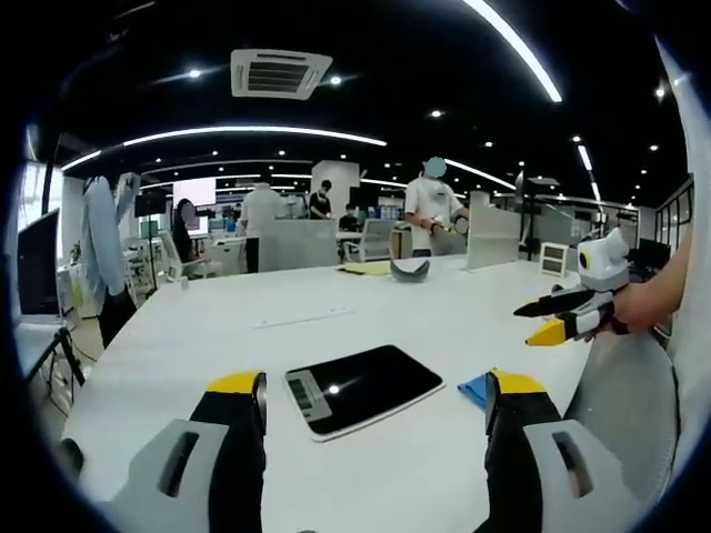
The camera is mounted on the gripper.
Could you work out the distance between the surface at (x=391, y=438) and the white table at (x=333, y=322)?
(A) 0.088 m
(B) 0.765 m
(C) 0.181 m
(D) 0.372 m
D

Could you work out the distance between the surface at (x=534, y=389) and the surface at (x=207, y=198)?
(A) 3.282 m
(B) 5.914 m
A

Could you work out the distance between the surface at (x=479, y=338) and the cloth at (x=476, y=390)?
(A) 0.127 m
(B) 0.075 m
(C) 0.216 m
C

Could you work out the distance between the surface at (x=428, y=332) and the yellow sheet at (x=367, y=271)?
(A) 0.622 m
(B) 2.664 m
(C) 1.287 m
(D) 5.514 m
A

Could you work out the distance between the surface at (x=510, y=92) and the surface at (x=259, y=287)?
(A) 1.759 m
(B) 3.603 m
B

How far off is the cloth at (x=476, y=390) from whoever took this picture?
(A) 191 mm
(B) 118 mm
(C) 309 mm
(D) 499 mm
C

